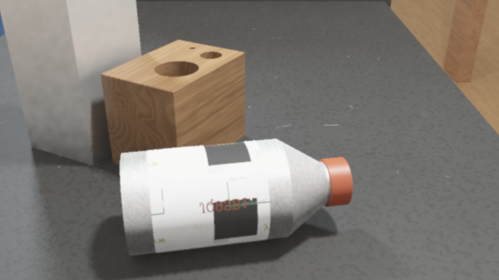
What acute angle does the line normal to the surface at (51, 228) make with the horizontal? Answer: About 90 deg.
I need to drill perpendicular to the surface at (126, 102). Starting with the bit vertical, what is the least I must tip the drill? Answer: About 90 deg.
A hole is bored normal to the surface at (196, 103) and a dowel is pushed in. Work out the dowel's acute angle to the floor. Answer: About 0 deg.
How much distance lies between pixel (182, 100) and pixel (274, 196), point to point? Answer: About 4.1 inches.
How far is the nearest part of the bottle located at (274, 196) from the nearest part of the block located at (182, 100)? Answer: About 1.1 inches.
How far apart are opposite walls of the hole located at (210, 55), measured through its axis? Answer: About 0.7 inches.
